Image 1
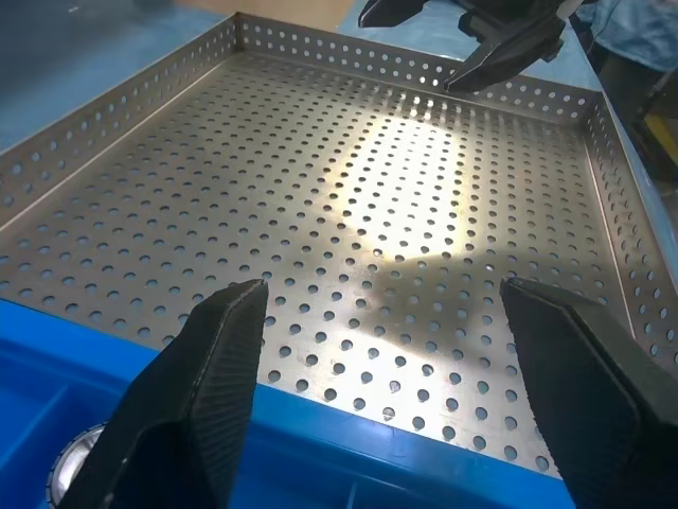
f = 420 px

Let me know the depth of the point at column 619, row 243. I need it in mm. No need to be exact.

297 millimeters

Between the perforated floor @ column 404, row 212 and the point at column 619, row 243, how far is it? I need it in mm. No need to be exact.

157 millimeters

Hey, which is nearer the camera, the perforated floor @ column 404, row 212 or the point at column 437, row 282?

The point at column 437, row 282

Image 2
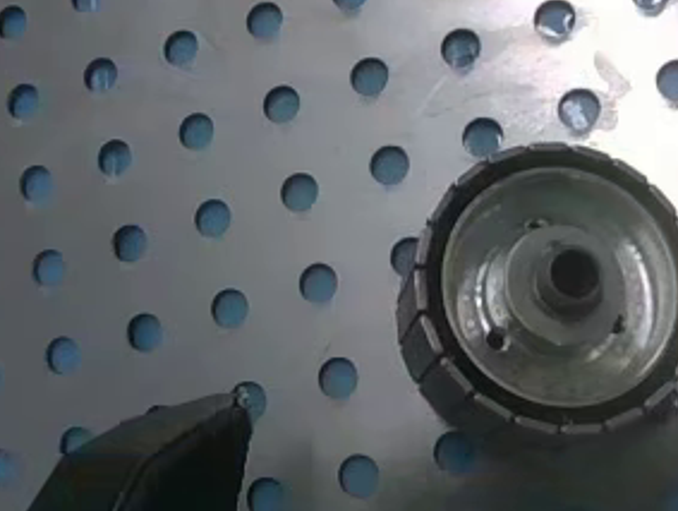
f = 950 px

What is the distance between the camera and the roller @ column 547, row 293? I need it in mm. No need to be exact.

109 millimeters

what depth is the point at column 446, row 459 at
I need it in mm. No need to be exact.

131 millimeters

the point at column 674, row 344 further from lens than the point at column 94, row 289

No

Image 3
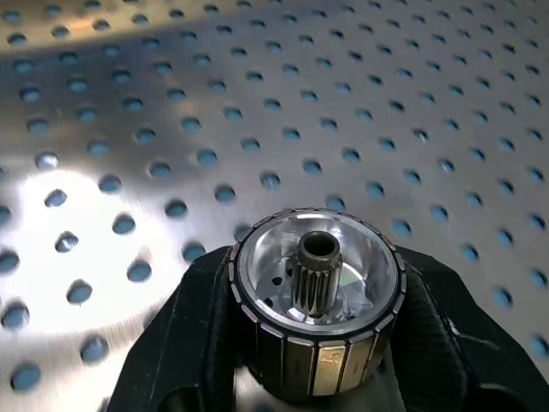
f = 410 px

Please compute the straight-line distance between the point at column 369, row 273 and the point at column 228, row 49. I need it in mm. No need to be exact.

124 millimeters

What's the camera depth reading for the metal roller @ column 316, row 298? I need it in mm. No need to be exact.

78 millimeters

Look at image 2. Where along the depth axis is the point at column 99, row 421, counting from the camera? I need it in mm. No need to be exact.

149 millimeters

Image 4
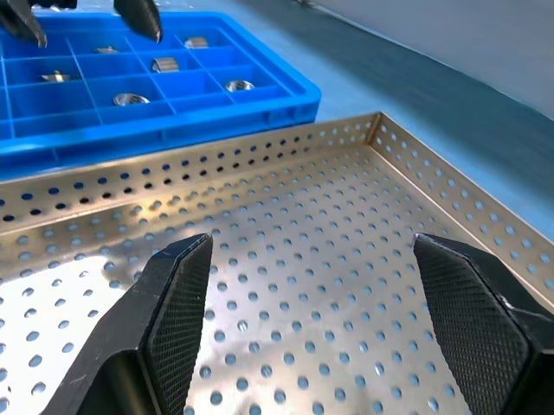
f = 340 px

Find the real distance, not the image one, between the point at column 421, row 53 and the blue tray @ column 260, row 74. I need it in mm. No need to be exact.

397 millimeters

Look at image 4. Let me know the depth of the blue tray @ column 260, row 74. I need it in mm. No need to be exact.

373 millimeters

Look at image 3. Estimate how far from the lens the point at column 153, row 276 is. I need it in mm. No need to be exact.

110 millimeters

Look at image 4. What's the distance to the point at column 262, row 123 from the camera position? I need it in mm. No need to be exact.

287 millimeters

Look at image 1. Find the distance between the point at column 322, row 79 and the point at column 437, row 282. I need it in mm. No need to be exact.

292 millimeters

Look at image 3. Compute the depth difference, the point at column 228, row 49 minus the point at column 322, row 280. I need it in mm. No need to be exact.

95 millimeters

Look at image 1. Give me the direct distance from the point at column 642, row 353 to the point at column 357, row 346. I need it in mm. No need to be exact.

165 millimeters

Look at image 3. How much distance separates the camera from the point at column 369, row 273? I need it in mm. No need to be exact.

85 millimeters

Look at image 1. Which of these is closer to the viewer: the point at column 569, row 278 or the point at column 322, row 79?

The point at column 569, row 278

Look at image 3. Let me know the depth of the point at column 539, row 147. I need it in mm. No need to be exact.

161 millimeters

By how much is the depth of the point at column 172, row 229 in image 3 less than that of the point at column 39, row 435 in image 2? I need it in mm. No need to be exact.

34 millimeters

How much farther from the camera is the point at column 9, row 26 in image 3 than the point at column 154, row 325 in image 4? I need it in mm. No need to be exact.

101 millimeters

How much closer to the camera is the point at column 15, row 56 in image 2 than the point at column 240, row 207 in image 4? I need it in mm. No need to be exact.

93 millimeters

